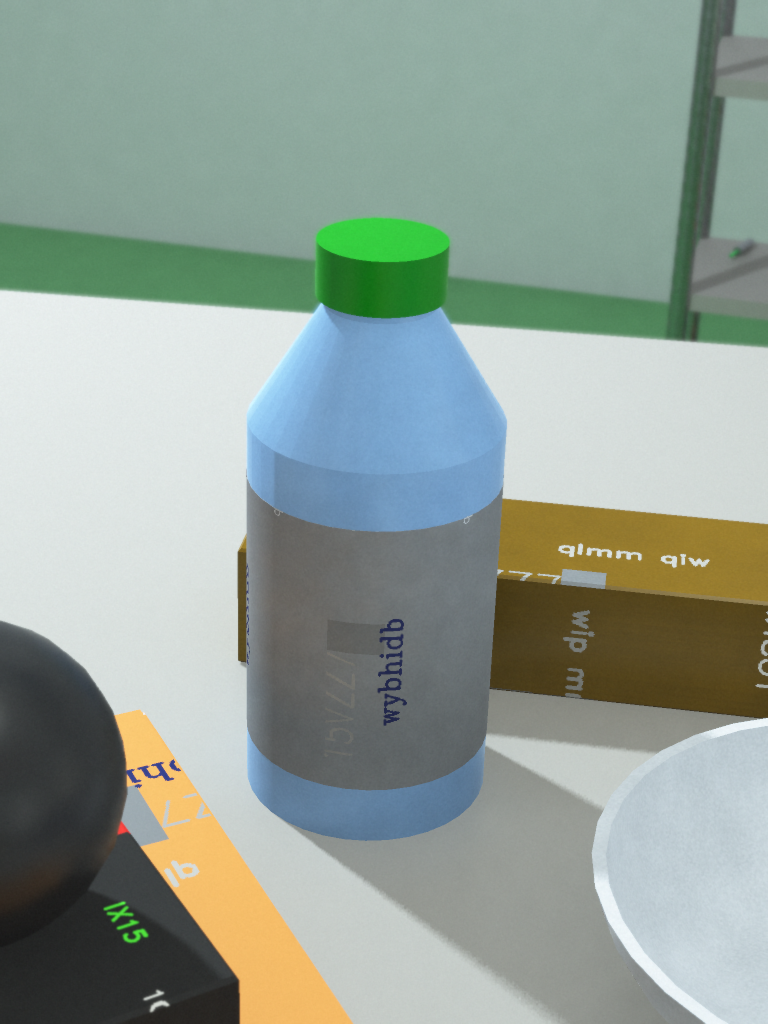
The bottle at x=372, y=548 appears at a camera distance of 42.3 centimetres.
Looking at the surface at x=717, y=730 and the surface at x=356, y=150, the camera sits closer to the surface at x=717, y=730.
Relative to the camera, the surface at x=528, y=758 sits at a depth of 49.4 centimetres.
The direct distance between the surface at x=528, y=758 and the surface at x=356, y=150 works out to 278.9 centimetres.
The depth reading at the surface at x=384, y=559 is 42.4 centimetres.
